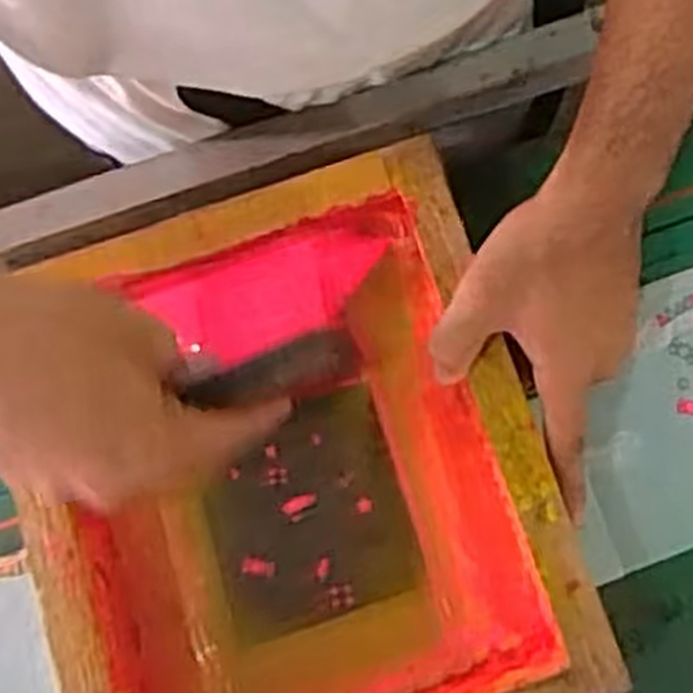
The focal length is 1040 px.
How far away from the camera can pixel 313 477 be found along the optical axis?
1.870ft

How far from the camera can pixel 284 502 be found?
0.57m

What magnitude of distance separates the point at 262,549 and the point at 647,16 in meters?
0.33

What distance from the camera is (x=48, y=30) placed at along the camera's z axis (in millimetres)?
394

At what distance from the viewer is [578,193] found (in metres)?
0.48

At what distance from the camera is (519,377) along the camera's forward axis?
516 mm

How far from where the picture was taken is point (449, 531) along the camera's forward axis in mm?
561

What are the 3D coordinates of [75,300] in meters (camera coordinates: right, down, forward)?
(-0.106, -0.019, 0.428)

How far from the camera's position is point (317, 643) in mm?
558

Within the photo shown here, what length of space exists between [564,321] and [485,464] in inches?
4.09

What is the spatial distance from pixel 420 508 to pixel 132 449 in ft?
0.60

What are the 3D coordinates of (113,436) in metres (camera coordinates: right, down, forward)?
(-0.089, 0.034, 0.429)

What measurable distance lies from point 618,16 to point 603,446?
23.0cm

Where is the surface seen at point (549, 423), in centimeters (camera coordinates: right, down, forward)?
(10.1, 3.7, 51.2)

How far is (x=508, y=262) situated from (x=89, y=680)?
0.28 metres

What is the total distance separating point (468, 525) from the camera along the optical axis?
22.04 inches

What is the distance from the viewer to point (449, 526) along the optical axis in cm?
56.1

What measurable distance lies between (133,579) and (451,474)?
172mm
